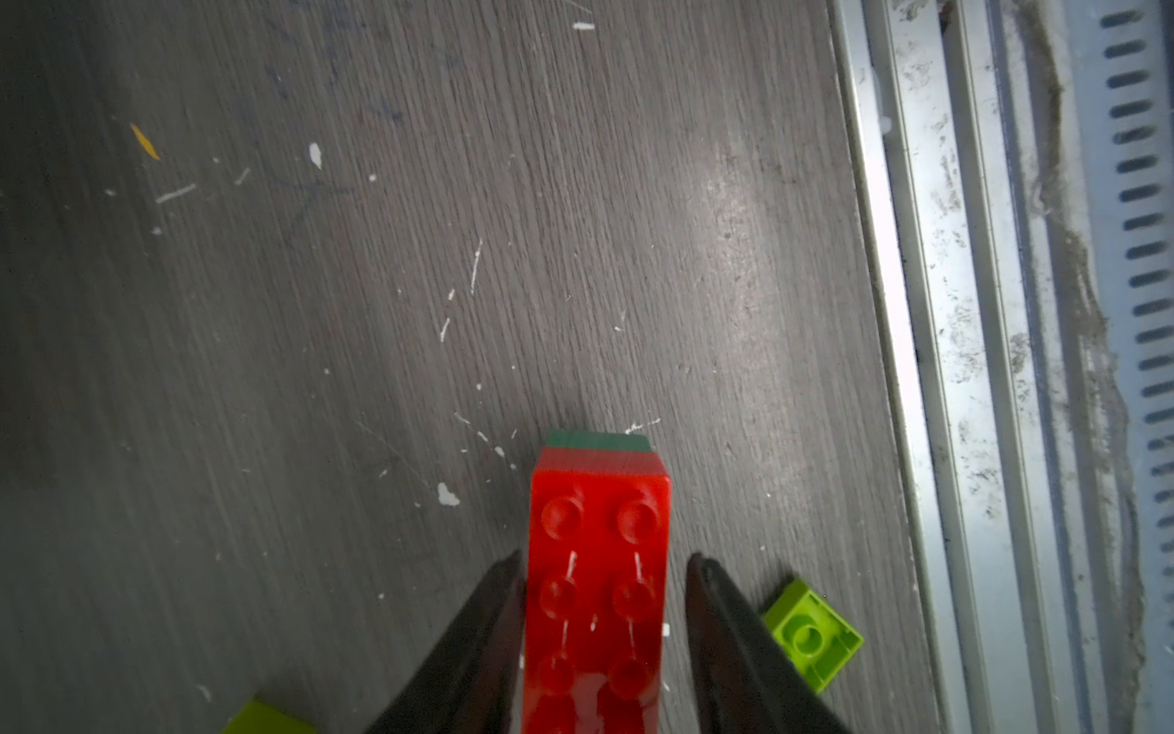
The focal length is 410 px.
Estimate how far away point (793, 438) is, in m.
0.176
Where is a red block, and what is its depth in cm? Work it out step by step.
Location: (601, 498)
Endpoints: (526, 590), (663, 596)
Apparent span = sqrt((663 - 526)^2 + (596 - 590)^2) = 137 px
Physical span: about 2.9 cm
Depth = focal length * physical span / apparent span = 410 * 2.9 / 137 = 8.7 cm
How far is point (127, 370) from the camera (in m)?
0.165
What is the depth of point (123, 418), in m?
0.167
